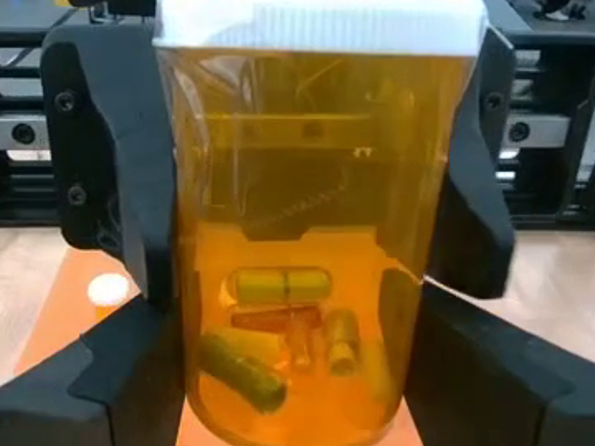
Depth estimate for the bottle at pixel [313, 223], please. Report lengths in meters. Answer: 0.079 m
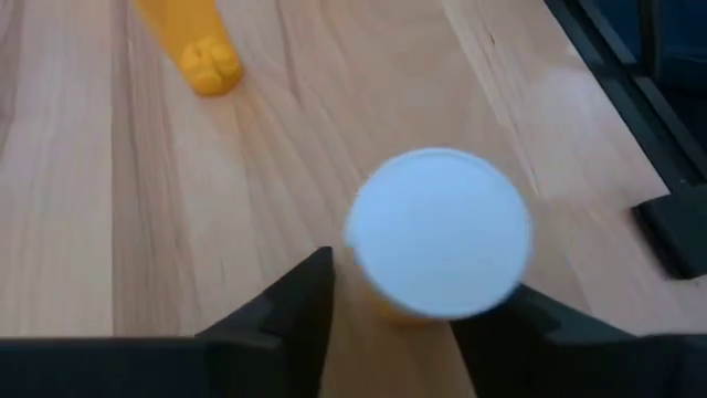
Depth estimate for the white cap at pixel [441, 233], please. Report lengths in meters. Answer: 0.052 m
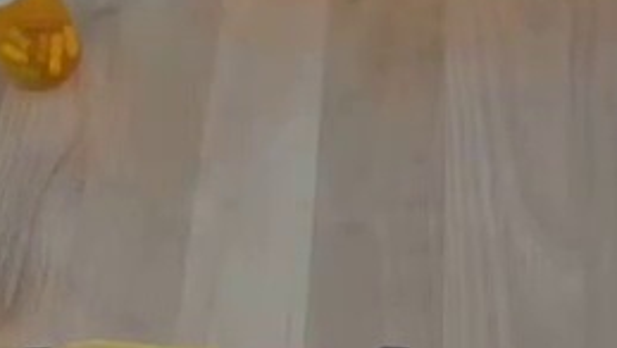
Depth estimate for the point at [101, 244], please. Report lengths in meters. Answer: 0.296 m
